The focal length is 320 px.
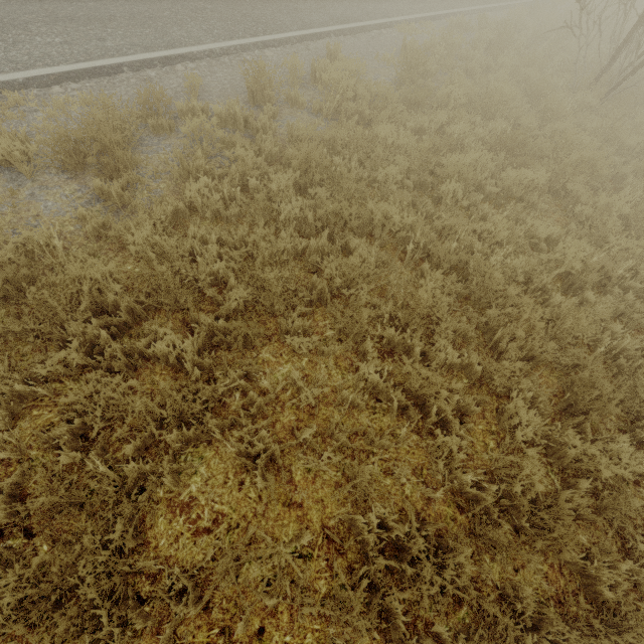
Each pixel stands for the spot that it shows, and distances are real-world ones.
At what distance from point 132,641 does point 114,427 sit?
5.08 ft

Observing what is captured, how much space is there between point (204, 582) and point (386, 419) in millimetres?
2032

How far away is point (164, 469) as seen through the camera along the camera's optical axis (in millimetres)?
2602

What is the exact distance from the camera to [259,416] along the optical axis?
3164mm

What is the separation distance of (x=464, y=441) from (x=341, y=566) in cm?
147

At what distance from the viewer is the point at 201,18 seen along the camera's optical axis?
7.87 m

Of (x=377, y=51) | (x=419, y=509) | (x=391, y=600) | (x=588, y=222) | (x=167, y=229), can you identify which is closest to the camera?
(x=391, y=600)

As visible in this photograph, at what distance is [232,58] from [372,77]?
3.31 metres

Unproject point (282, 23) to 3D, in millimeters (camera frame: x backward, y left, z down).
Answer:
(-8586, 1060, -7955)

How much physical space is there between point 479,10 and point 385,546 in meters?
18.8

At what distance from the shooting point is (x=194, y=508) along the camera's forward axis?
2648 mm

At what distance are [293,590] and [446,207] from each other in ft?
17.4

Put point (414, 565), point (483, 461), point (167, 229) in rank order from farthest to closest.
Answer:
point (167, 229) > point (483, 461) > point (414, 565)

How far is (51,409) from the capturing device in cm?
295

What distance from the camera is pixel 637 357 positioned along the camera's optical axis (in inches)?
152

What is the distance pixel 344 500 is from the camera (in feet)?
9.36

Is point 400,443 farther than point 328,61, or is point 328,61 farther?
point 328,61

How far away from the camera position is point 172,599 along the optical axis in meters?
2.32

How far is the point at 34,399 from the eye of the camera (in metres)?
2.97

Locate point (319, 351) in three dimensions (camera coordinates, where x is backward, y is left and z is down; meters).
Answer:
(-3.55, 0.03, 0.33)

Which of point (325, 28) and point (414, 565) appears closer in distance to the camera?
point (414, 565)

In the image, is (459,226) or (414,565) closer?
(414,565)

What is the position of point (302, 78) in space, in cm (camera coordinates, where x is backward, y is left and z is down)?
(-727, 44, -548)
